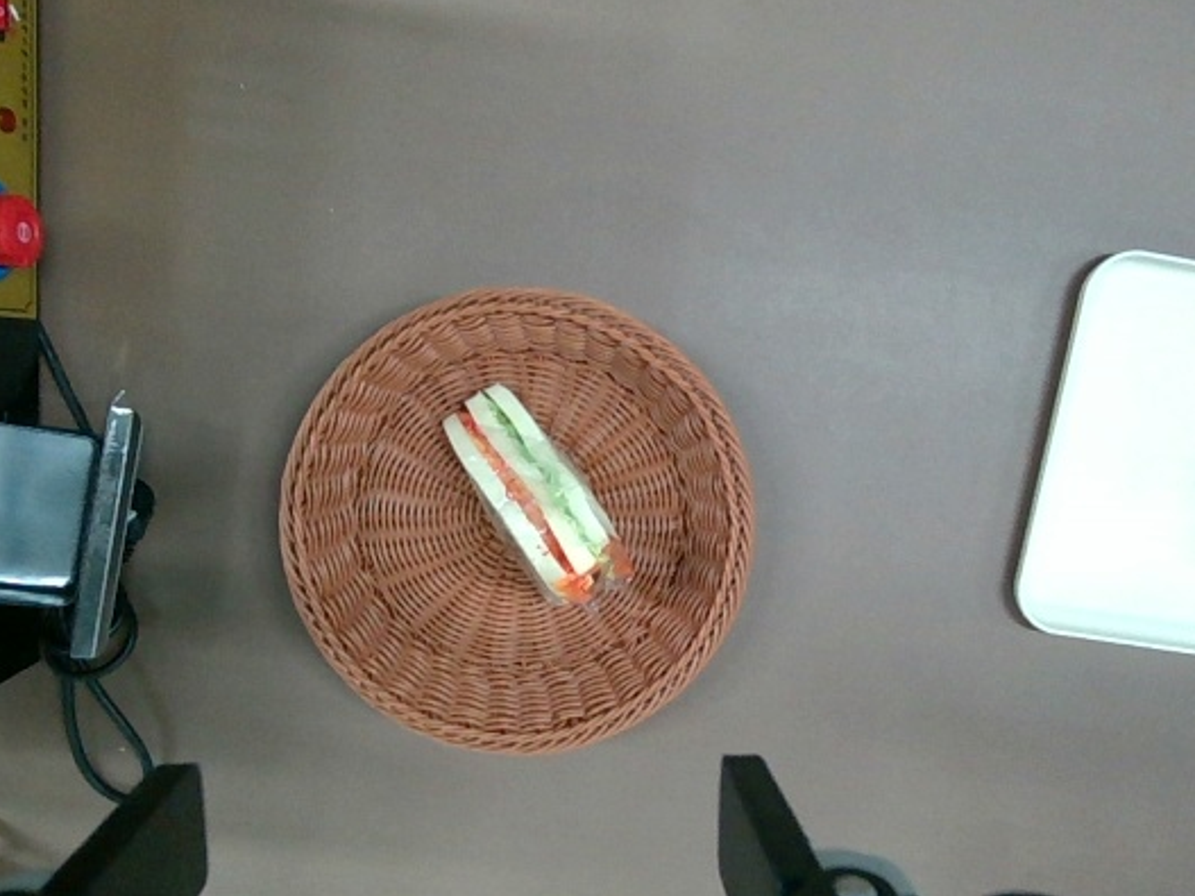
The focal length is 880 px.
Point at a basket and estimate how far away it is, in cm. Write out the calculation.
Location: (363, 647)
Edge pixels: (280, 520), (751, 520)
Size in pixels = 751 − 280 = 471 px
Physical size ≈ 29.0 cm
Distance = focal length × physical size ÷ size in pixels = 880 × 29.0 ÷ 471 = 54.2 cm
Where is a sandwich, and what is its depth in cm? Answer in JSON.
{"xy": [531, 491], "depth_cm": 49.8}
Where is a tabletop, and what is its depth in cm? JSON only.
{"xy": [876, 123], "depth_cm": 57.0}
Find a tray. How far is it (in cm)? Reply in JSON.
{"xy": [1180, 443], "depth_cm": 59.8}
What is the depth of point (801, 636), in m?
0.612
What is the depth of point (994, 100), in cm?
57.0
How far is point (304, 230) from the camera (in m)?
0.569
